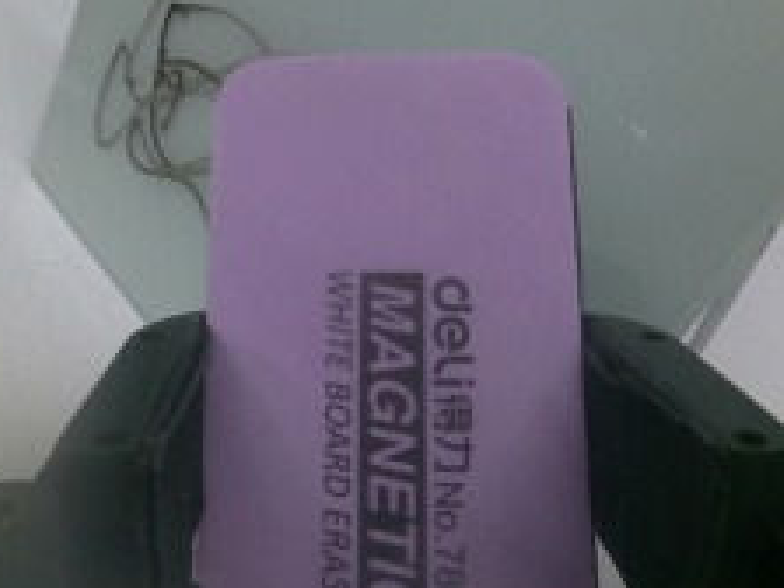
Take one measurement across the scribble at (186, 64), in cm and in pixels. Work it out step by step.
Actual span ≈ 5.2 cm
Edge pixels: (143, 171), (210, 6)
Apparent span = √((210 - 143)² + (171 - 6)²) = 178 px
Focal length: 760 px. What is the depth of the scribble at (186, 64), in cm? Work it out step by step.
Distance from the camera = focal length × actual span / apparent span = 760 × 5.2 / 178 = 22.2 cm
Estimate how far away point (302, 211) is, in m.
0.09
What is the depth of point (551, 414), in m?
0.08
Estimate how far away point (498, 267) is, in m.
0.08
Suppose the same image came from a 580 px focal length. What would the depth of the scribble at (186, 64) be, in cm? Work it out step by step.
Distance from the camera = focal length × actual span / apparent span = 580 × 5.2 / 178 = 16.9 cm
